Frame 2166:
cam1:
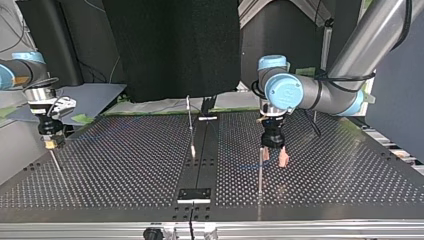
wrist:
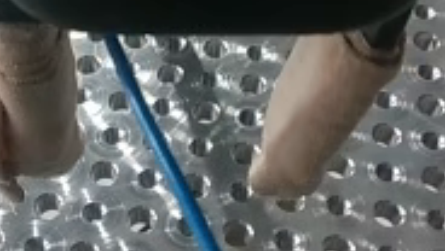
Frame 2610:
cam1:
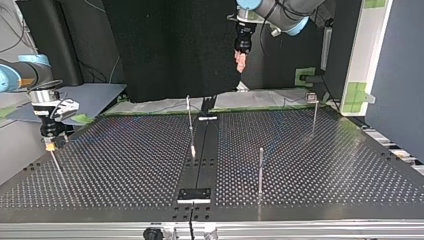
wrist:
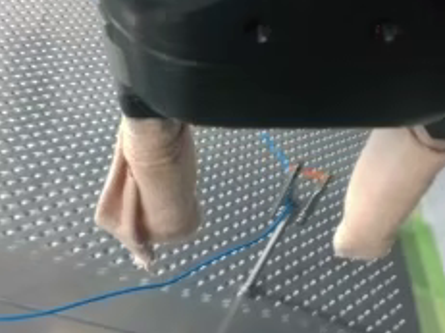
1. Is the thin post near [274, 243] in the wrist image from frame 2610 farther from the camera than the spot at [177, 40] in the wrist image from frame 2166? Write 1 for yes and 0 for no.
1
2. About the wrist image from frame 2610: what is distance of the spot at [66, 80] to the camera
73.2 cm.
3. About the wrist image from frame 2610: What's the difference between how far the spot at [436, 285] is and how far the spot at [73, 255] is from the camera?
12.4 cm.
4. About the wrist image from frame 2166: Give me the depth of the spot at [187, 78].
25.0 cm.
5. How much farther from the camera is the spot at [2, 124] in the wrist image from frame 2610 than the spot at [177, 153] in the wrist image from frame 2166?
40.5 cm.
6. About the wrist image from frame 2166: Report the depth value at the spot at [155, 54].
25.5 cm.
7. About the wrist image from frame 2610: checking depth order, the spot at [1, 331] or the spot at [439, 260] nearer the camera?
The spot at [1, 331].
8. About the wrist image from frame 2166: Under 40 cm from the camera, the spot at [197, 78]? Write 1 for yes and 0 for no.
1
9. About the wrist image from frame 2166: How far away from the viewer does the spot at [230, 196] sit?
22.4 cm.
